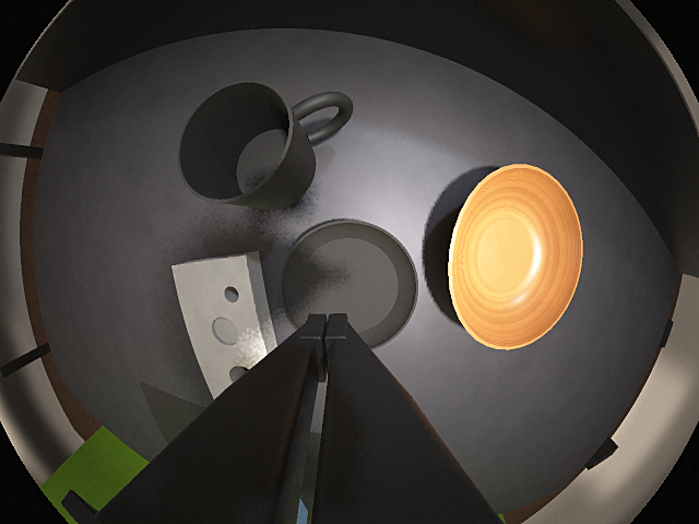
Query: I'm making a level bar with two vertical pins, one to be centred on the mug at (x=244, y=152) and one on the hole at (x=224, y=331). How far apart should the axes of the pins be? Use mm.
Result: 148 millimeters
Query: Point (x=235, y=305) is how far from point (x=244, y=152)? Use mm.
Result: 134 millimeters
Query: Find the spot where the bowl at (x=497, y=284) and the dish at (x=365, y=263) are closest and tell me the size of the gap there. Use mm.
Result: 26 millimeters
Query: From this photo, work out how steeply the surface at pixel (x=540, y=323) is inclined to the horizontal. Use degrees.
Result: 61°
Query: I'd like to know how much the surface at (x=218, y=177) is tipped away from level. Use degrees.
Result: 90°
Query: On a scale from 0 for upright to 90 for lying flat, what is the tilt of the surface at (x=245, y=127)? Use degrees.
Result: 0°
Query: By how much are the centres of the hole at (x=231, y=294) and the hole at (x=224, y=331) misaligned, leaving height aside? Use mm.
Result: 37 millimeters
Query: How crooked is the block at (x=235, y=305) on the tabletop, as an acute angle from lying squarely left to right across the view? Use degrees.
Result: 84°
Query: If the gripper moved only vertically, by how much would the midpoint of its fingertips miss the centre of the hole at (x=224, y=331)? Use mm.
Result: 112 millimeters
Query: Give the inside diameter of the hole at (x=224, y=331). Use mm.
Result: 28 millimeters
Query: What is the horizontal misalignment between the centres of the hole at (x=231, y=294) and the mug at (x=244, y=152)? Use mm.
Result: 110 millimeters
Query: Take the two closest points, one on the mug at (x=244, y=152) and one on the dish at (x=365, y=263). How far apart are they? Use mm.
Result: 29 millimeters
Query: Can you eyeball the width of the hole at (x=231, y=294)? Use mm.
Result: 14 millimeters
